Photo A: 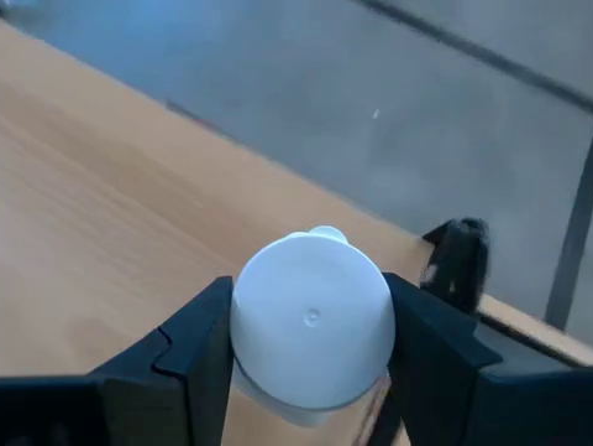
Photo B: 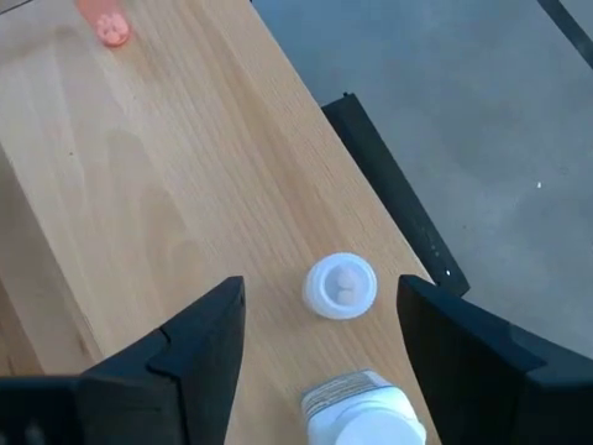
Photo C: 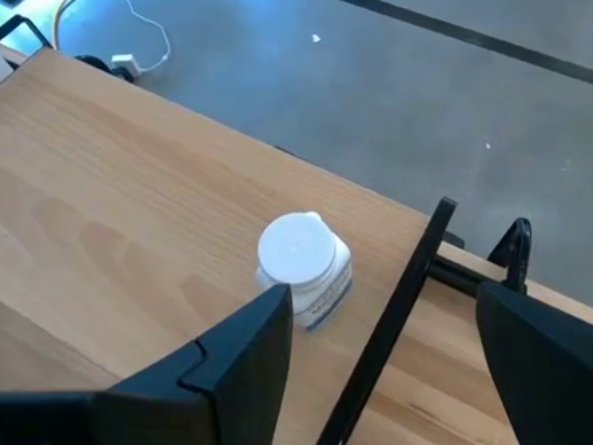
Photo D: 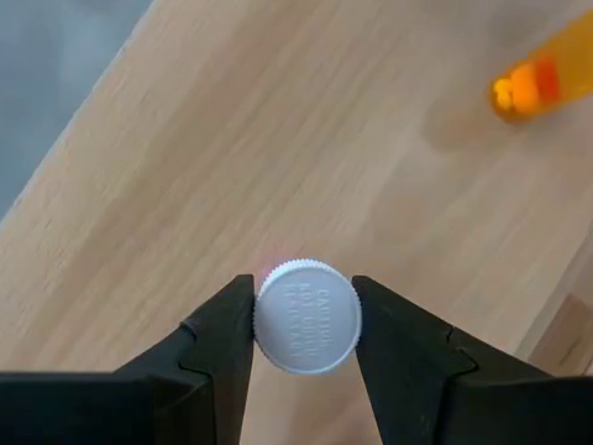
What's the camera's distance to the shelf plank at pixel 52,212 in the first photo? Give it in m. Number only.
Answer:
0.19
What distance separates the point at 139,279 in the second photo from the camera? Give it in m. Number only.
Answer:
0.24
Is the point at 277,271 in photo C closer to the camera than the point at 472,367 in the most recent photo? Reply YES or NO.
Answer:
NO
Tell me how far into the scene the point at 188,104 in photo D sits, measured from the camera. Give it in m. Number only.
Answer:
0.16
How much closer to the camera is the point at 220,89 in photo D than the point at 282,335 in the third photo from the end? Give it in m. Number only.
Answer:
0.09
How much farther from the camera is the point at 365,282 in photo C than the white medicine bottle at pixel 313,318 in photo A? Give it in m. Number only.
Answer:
0.20
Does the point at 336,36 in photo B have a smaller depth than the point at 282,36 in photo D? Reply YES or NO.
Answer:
NO
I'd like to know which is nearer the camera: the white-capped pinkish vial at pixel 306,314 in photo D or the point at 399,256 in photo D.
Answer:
white-capped pinkish vial at pixel 306,314 in photo D
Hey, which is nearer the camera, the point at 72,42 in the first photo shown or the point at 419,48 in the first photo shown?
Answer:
point at 72,42 in the first photo shown
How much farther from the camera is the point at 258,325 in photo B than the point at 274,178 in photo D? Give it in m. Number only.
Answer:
0.09
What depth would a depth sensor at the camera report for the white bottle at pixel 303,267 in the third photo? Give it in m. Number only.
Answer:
0.22
